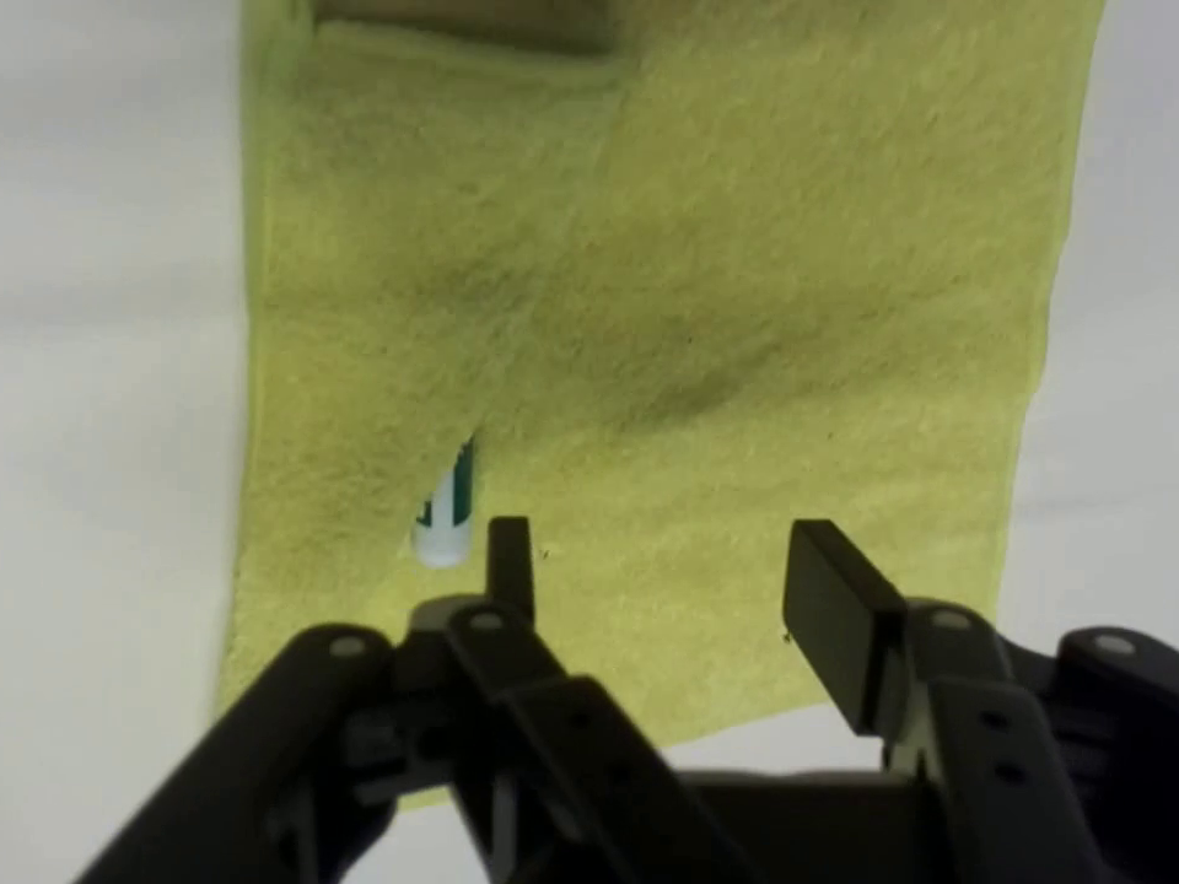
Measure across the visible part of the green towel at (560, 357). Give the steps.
Actual size ≈ 22.0 cm
Edges: (255, 346), (1036, 376)
Size in pixels = √((1036 − 255)² + (376 − 346)²) = 782 px
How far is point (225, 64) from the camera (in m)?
0.184
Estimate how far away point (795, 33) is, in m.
0.190
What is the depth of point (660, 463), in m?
0.272
